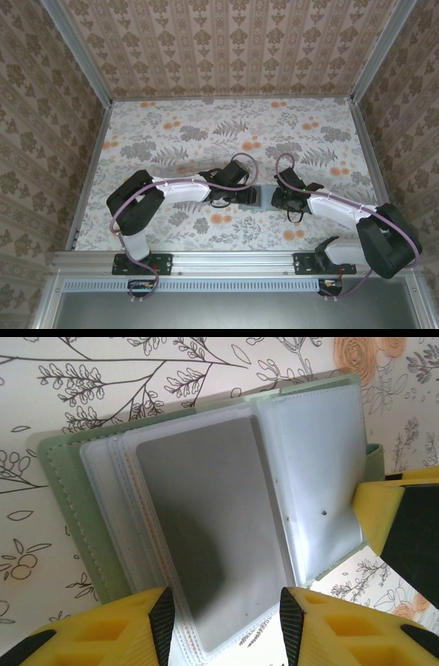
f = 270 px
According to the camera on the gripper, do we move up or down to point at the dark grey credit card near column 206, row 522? up
